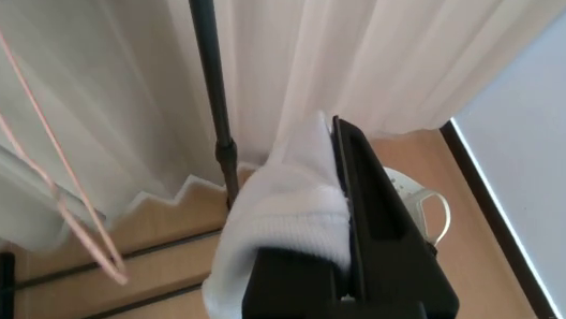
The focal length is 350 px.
camera to the spot at (42, 1) distance pls
Measure in centimeters. Number only. 50.7
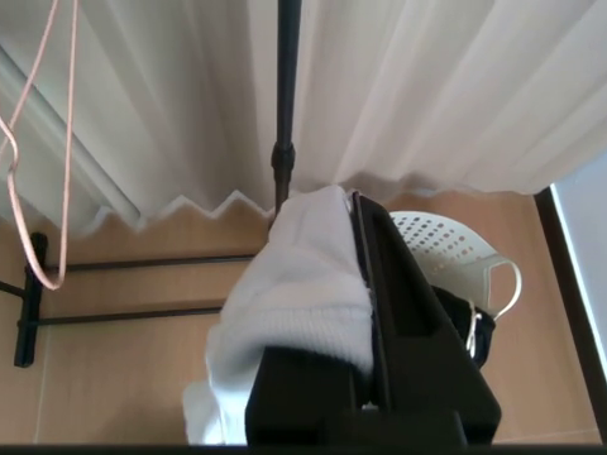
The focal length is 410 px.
camera to the spot at (156, 252) distance pls
Measure in centimeters. Number only. 136.5
